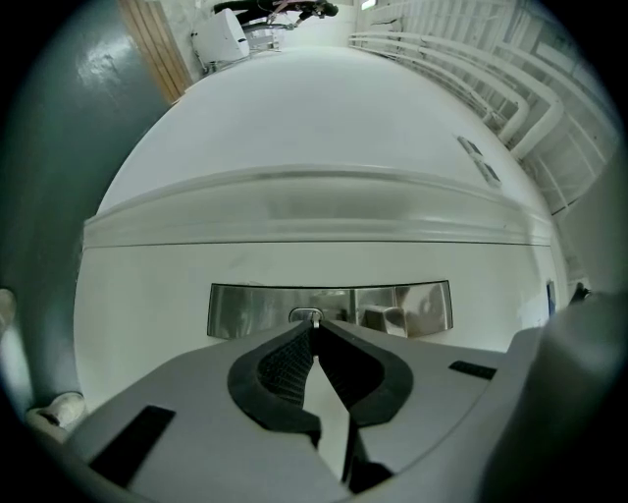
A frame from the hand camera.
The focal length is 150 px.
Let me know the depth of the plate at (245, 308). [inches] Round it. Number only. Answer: 6
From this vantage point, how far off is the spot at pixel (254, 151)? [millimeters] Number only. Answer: 223
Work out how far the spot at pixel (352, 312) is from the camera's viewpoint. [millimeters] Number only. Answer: 154
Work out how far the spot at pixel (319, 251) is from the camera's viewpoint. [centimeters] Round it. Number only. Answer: 19
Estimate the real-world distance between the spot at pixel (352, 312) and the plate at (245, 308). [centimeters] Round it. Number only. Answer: 12
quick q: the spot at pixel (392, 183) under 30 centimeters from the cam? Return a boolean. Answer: True
